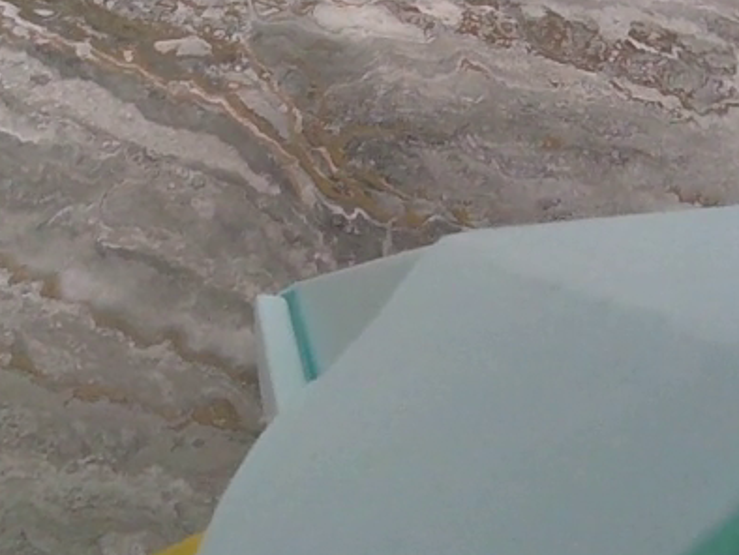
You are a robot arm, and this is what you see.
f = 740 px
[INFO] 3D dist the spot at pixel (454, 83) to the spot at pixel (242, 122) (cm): 7.5
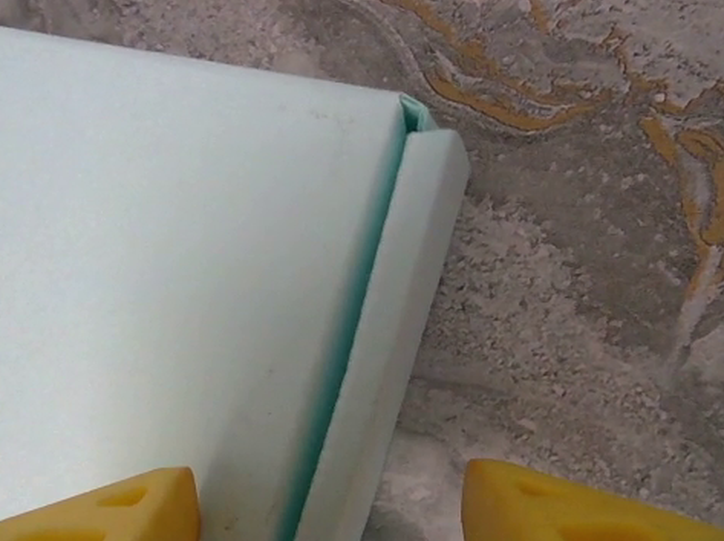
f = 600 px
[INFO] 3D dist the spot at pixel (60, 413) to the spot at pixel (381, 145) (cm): 7.6
